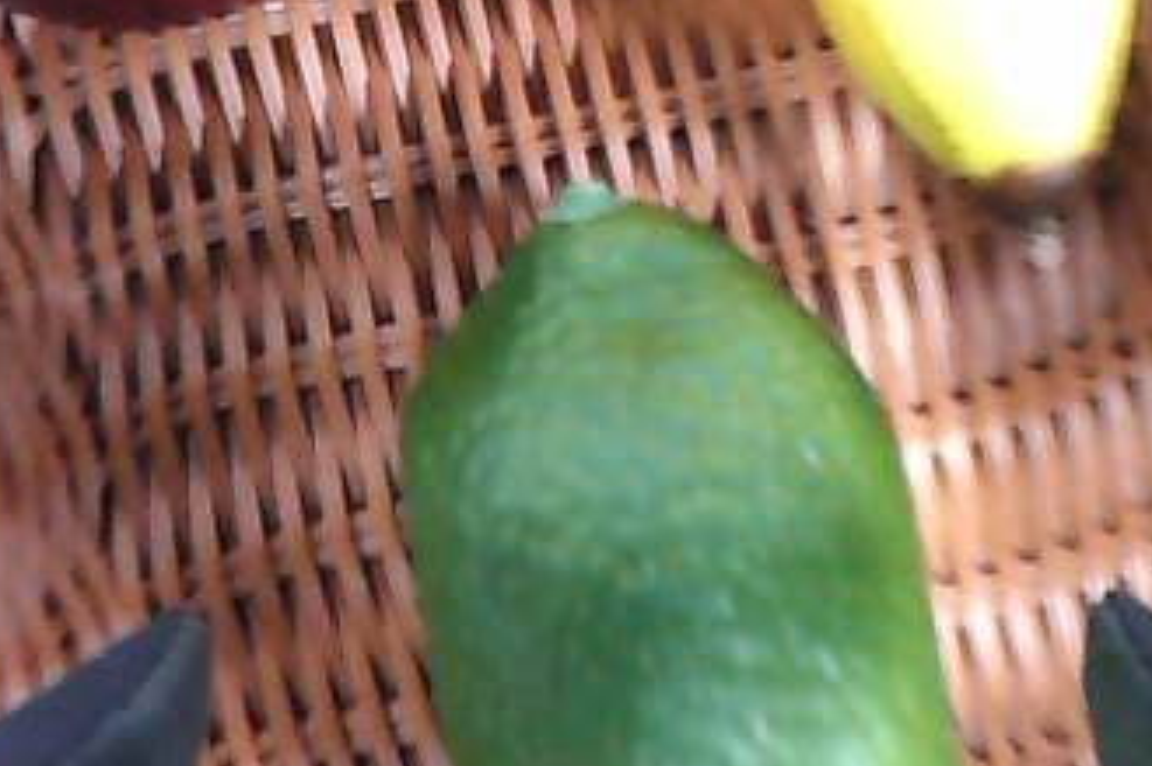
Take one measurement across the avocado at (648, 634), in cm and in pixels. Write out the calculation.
True span ≈ 4.9 cm
Edges: (432, 677), (926, 580)
Span in pixels = √((926 - 432)² + (677 - 580)²) = 503 px
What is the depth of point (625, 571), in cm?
14.1
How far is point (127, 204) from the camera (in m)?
0.20
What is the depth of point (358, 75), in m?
0.20
